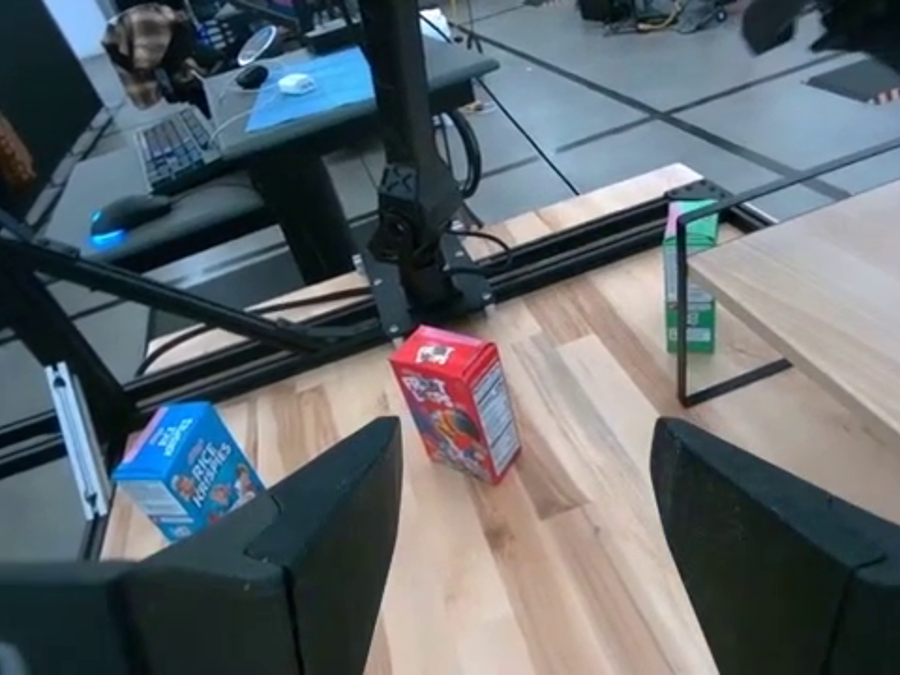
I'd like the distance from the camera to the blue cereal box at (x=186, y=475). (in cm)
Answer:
44.0
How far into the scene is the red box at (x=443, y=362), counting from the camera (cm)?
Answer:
44.4
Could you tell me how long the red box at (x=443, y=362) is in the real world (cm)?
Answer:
13.8
